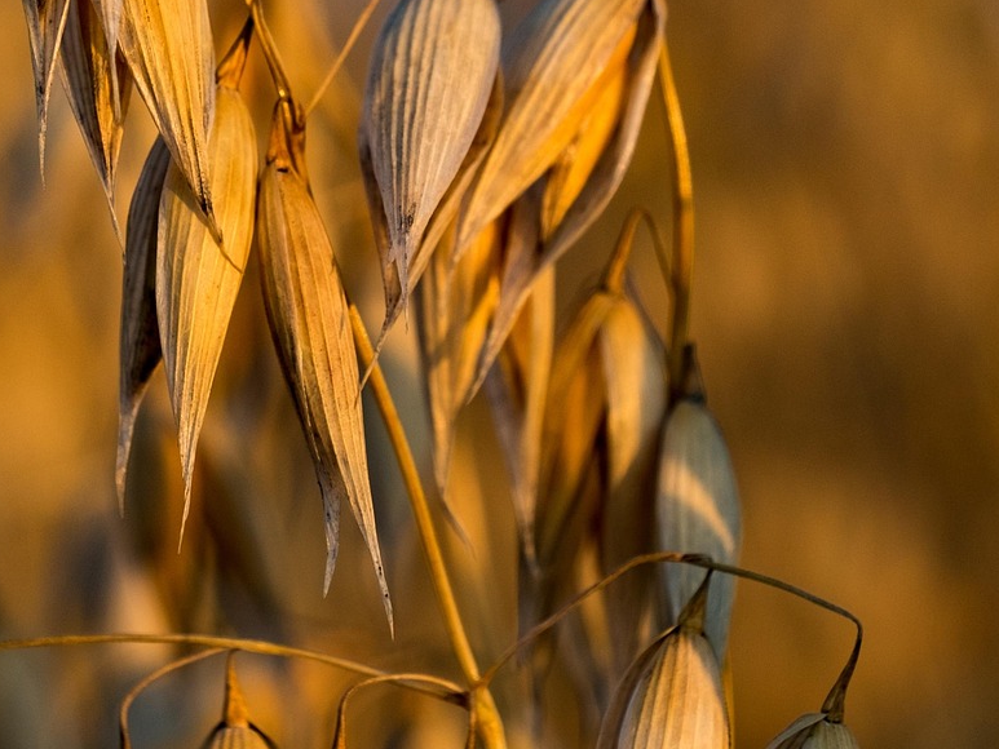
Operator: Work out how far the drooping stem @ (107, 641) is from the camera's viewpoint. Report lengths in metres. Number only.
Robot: 0.125
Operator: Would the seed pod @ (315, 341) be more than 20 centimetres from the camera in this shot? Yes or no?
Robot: no
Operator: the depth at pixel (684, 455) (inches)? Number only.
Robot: 5.4
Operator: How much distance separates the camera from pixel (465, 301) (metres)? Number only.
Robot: 0.141
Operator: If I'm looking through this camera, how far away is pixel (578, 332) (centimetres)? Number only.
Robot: 14.9
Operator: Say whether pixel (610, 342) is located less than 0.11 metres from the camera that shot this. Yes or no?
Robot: no
